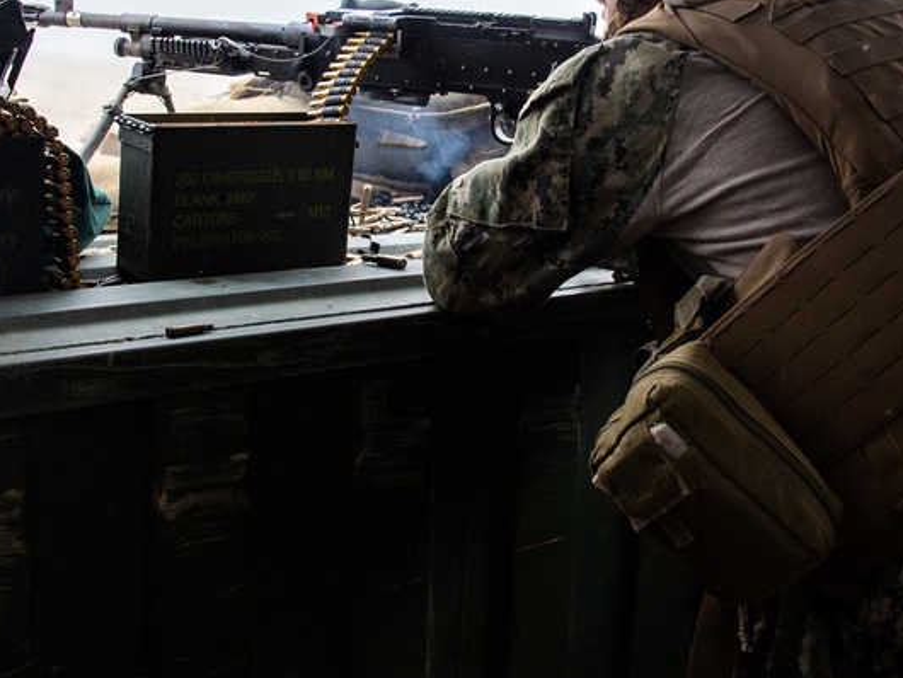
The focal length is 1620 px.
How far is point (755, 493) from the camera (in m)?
1.360
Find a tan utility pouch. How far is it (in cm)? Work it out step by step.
Position in the image: (714, 479)
Endpoints: (632, 380), (799, 574)
Span in pixels = sqrt((799 - 632)**2 + (574 - 380)**2) = 256 px
Physical span ~ 21.6 cm
Depth = focal length * physical span / span in pixels = 1620 * 21.6 / 256 = 136.7 cm
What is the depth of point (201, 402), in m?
1.441
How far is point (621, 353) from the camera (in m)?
1.707
